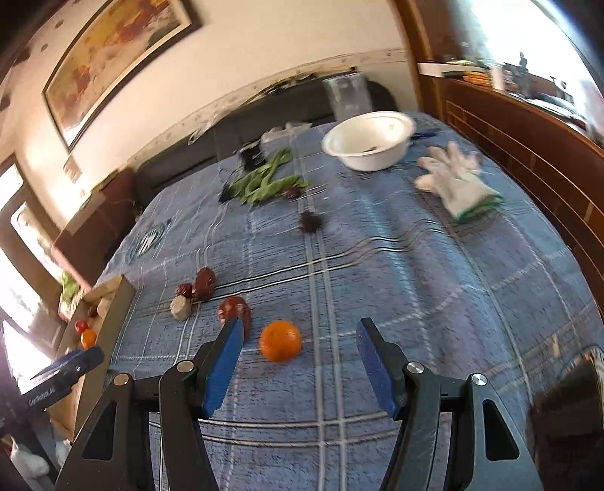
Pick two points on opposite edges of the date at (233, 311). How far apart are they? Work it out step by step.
Actual size ~ 3.5 cm
Edge pixels: (220, 303), (251, 323)
Size in pixels = sqrt((251 - 220)**2 + (323 - 303)**2) = 37 px
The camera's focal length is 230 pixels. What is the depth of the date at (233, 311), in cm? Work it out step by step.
Distance from the camera = focal length * actual size / size in pixels = 230 * 3.5 / 37 = 21.8 cm
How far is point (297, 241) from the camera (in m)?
0.275
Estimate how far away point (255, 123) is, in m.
1.154
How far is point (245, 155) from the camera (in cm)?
48.3
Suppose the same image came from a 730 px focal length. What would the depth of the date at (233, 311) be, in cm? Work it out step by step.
Distance from the camera = focal length * actual size / size in pixels = 730 * 3.5 / 37 = 69.1 cm
